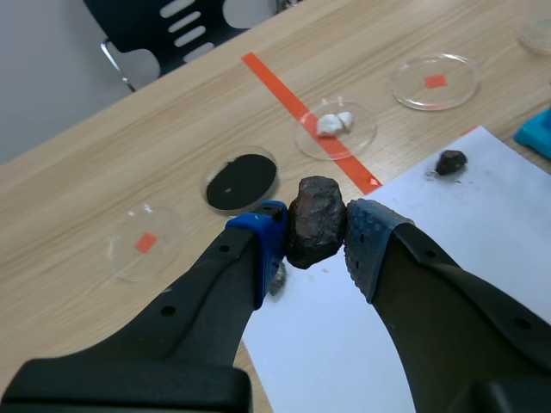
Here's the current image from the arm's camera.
<question>How far is the dark brown lumpy mineral at (316, 221) from me, looking through this camera in cm? Digits only.</question>
<answer>13.5</answer>
<question>What is the true 3D distance from the surface at (417, 205) to the dark brown lumpy mineral at (316, 221) in cm? Digits only.</question>
<answer>20.4</answer>
<question>Tell me the distance from the camera to the surface at (434, 384). [cm] Digits only.</question>
<answer>9.1</answer>
<question>How far back from the lens is the surface at (161, 247) in cm? Digits only.</question>
<answer>35.2</answer>
<question>Find the distance between the surface at (319, 120) and the surface at (434, 384). [cm] Digits only.</question>
<answer>32.1</answer>
<question>Assess if the surface at (150, 24) is at a larger distance from the camera than the surface at (536, 400).</question>
<answer>Yes.</answer>
<question>Tell me the distance from the viewpoint to the surface at (319, 120). [cm] Digits only.</question>
<answer>37.6</answer>
